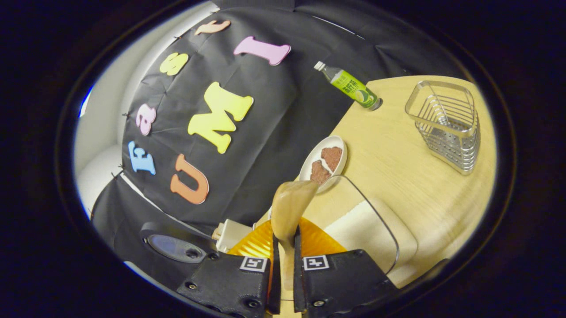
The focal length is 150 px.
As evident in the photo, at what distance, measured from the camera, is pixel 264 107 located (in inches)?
23.63

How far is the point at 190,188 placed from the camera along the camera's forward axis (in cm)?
69.4

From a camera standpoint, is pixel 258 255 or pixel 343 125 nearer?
pixel 258 255

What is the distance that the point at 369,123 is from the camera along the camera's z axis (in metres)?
0.35

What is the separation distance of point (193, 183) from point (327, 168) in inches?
28.22

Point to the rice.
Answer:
[358,223]

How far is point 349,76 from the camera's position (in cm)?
28.9

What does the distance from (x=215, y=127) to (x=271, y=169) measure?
0.37 metres

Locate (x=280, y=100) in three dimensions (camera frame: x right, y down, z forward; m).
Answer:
(-0.010, -0.313, 0.584)

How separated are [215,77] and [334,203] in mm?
795

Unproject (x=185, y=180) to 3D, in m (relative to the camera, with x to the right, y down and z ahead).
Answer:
(-0.573, 0.126, 0.685)

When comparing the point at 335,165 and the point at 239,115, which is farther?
the point at 239,115

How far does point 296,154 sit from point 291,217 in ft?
1.95

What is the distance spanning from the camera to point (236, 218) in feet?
2.45

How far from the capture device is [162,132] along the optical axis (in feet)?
1.96

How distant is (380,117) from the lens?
0.32 metres

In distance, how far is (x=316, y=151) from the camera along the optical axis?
529 millimetres

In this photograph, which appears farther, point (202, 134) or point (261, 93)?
point (202, 134)
